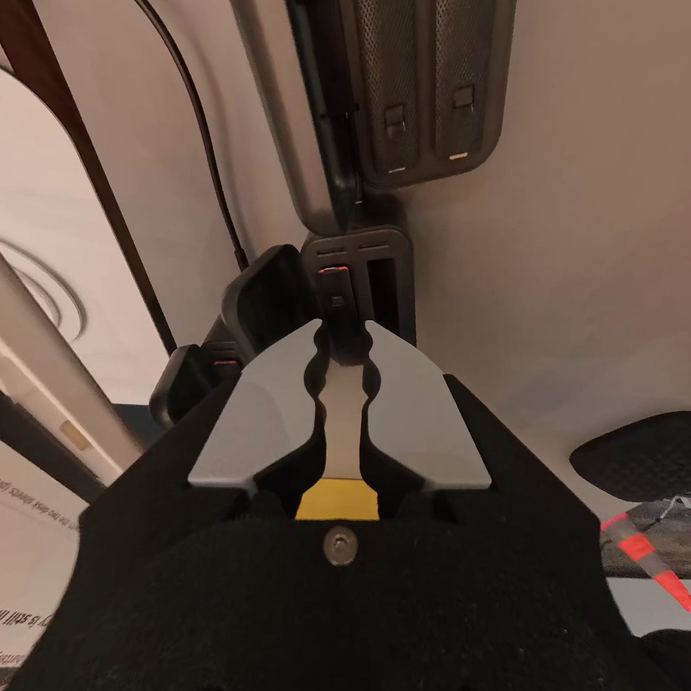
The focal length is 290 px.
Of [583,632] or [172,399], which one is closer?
[583,632]

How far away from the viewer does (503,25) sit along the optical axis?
0.247 ft

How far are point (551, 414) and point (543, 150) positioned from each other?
0.778 feet

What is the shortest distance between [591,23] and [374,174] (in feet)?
0.35

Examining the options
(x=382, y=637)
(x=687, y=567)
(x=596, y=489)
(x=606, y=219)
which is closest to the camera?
(x=382, y=637)

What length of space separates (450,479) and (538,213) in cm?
16.1

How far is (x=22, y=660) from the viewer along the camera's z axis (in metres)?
0.13

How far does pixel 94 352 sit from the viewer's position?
22.1 cm

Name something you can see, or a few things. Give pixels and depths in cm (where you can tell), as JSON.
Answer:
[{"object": "yellow bin", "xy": [336, 501], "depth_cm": 34.5}, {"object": "dark battery", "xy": [339, 317], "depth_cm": 13.9}, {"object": "dark charger", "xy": [377, 258], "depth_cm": 12.3}, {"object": "black cable", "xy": [199, 112]}]

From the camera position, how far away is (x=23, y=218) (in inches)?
6.13

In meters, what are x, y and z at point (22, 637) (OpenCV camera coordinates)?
(-0.137, 0.123, 0.123)

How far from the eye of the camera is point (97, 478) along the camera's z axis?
0.414 ft

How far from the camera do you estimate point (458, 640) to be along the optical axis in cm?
4.0

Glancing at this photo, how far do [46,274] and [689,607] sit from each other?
199.8 centimetres

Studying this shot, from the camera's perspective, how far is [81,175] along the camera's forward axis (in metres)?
0.14

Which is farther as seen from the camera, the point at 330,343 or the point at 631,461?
the point at 631,461

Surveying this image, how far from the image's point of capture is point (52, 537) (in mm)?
118

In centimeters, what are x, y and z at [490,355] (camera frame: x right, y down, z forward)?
(11.5, 0.8, 22.9)
